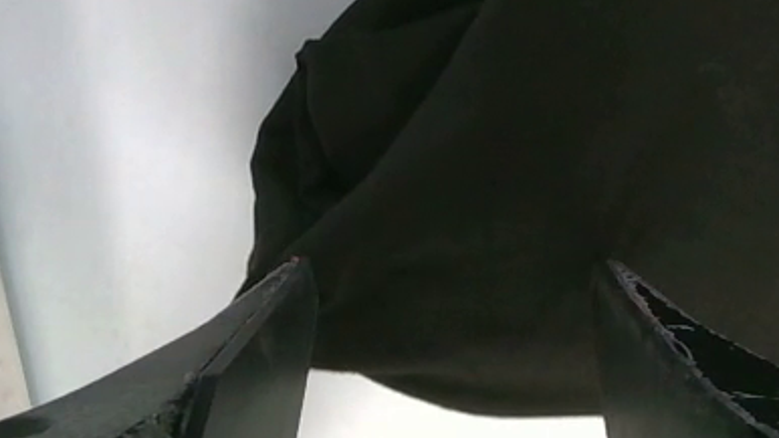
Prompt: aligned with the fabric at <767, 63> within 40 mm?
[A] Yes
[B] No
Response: [B] No

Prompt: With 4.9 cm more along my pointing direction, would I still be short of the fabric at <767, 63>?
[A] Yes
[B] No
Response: [B] No

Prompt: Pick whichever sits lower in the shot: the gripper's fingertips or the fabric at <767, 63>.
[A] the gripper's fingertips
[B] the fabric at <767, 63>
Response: [A] the gripper's fingertips

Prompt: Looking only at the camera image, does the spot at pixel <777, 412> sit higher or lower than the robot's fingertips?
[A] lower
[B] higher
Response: [A] lower

